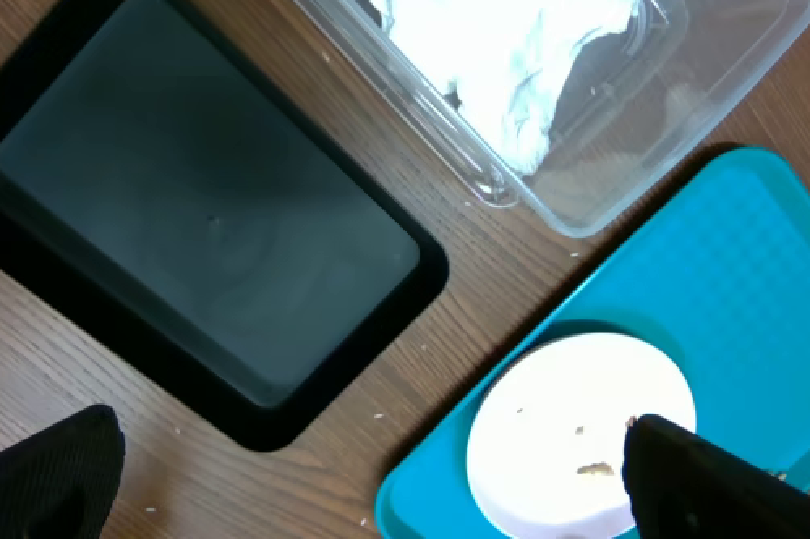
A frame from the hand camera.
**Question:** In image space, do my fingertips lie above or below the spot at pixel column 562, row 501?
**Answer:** above

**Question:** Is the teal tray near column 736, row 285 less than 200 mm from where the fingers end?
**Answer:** no

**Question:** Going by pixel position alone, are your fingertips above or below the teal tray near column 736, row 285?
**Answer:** below

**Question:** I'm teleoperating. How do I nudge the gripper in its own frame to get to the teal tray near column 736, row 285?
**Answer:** 285 mm right, 136 mm down, 290 mm forward

